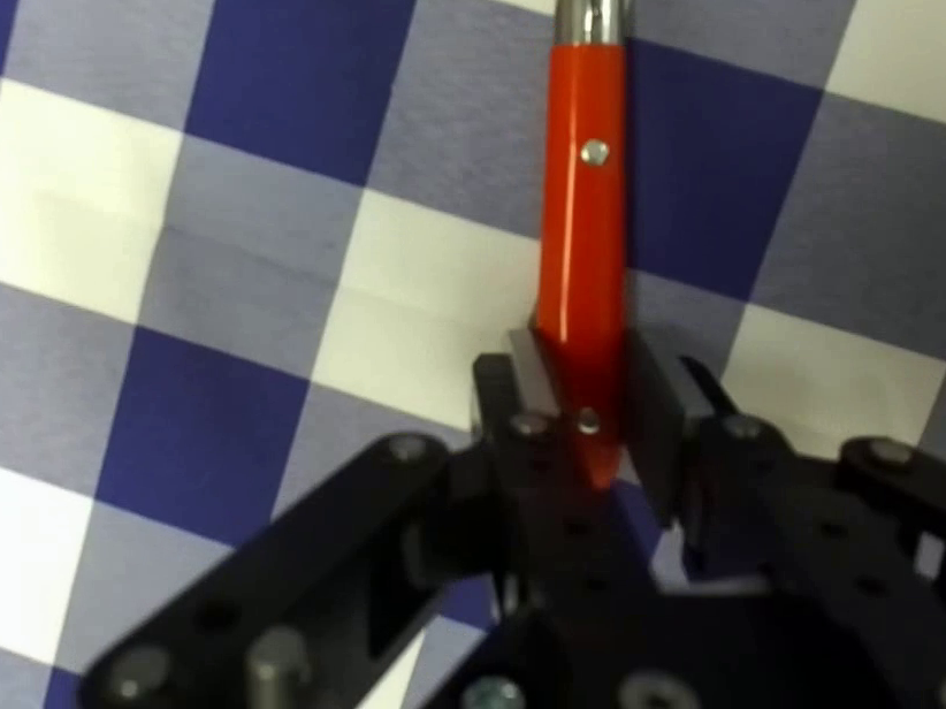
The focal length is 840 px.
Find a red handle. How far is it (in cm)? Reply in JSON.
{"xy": [581, 261], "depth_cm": 16.2}
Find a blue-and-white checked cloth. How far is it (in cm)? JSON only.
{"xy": [203, 256], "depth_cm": 18.3}
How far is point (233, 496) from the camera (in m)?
0.191
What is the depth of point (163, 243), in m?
0.183
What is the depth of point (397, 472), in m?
0.115
